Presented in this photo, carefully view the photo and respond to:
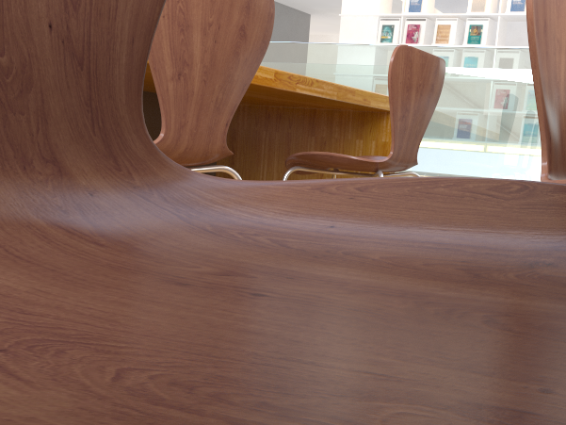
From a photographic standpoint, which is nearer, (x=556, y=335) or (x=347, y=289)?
(x=556, y=335)

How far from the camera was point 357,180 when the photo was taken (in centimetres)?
41

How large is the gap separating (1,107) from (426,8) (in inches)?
362

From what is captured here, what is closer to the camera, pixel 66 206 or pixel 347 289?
pixel 347 289

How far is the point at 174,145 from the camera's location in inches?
56.3

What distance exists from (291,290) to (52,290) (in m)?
0.07

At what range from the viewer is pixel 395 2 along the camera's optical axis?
10.8m

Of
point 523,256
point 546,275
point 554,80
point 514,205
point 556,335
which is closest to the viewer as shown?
point 556,335

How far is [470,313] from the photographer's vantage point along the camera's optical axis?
0.78 ft

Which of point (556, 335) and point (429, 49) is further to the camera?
point (429, 49)

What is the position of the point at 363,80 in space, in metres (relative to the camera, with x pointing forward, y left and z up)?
(3.07, -0.29, 0.48)

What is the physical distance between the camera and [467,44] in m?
8.84

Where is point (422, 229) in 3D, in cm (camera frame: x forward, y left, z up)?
(36, -6, -1)

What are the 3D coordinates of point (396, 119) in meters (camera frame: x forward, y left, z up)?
(2.21, -0.30, 0.25)

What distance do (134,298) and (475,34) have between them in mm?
9031

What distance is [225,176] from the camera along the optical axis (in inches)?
128

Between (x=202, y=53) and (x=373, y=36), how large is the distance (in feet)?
27.1

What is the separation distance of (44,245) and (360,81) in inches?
113

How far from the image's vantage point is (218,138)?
153cm

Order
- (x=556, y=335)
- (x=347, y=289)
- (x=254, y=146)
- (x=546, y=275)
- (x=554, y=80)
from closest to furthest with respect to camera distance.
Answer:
(x=556, y=335)
(x=347, y=289)
(x=546, y=275)
(x=554, y=80)
(x=254, y=146)

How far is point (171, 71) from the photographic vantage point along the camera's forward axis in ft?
4.51

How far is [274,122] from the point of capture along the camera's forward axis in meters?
3.13

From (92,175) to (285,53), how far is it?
293 centimetres
